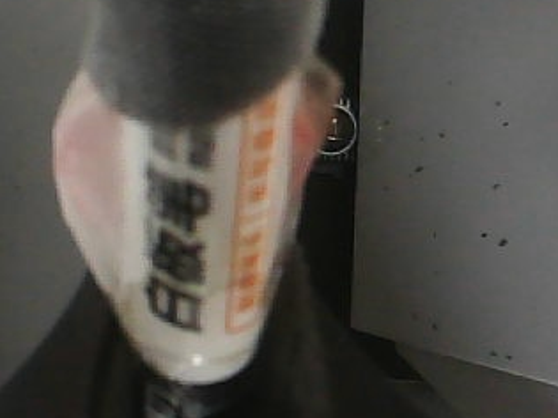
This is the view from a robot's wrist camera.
The camera's distance to point (479,222) comes out to 63.6 cm.
Point (321,178) lies at roughly 87.0 cm from the camera.
From where the picture was taken, point (349,135) is about 82.8 cm away.
From the camera's viewpoint, the closer of point (158,296) and point (413,2) is point (158,296).
The camera depth at point (378,185) is 78.5 cm.
From point (349,135) to point (479,222) it is 22.0 cm.
Between point (158,296) and point (241,89), the distance is 2.8 cm.
